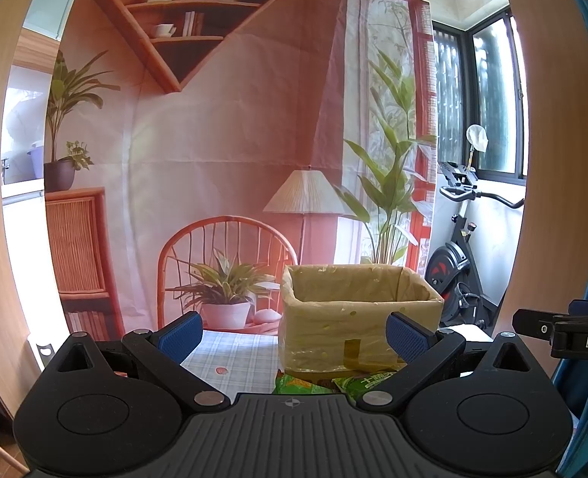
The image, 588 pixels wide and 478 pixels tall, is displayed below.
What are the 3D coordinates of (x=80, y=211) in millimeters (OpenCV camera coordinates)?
(-557, -75, 592)

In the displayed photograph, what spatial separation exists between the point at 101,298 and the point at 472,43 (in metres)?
2.776

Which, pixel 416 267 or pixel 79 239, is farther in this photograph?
pixel 416 267

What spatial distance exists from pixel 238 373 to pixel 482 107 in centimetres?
231.5

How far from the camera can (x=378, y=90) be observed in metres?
0.777

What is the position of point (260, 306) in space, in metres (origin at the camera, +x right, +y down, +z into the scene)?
(-0.099, 0.198, 0.825)

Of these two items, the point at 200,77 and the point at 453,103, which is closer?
the point at 200,77

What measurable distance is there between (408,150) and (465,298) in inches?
28.50

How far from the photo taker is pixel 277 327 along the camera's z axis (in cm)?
85.7

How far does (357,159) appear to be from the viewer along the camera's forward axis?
80.7 cm

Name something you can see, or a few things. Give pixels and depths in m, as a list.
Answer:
- open cardboard box (359,325): 0.466 m
- exercise bike (462,264): 1.395 m
- checked tablecloth (233,359): 0.625 m

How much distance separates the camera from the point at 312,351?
18.82 inches

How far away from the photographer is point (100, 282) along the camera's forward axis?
0.650 meters

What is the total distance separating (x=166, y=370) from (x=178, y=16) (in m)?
0.849

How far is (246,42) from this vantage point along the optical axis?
629 millimetres

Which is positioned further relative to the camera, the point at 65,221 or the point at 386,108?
the point at 386,108

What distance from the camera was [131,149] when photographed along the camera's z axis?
0.613 m

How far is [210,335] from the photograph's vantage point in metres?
0.721
